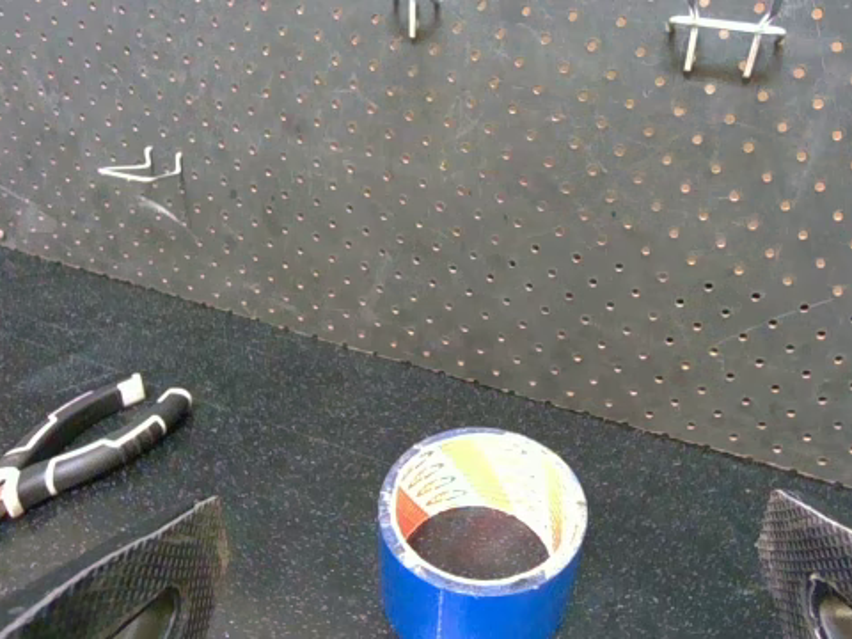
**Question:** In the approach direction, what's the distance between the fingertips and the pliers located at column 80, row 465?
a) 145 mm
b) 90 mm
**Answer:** a) 145 mm

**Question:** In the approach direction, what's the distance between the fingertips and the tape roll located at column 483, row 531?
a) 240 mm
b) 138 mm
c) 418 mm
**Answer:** b) 138 mm

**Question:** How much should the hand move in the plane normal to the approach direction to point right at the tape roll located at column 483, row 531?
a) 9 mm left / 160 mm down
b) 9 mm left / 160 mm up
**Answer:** a) 9 mm left / 160 mm down

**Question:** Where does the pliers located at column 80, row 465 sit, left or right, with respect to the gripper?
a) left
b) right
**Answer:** a) left

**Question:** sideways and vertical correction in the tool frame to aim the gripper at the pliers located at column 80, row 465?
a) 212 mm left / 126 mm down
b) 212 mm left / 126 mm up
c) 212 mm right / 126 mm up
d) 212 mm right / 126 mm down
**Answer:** a) 212 mm left / 126 mm down

